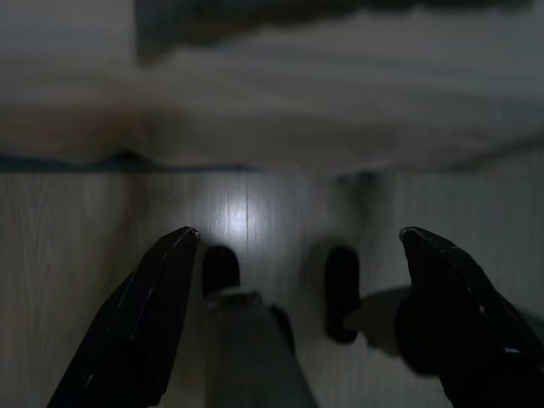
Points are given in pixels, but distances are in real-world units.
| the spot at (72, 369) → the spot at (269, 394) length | 0.151m |
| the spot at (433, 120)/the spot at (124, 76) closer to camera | the spot at (124, 76) |
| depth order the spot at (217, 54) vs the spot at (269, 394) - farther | the spot at (217, 54) |
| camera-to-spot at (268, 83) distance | 0.245m |
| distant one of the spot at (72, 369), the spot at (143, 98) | the spot at (143, 98) |
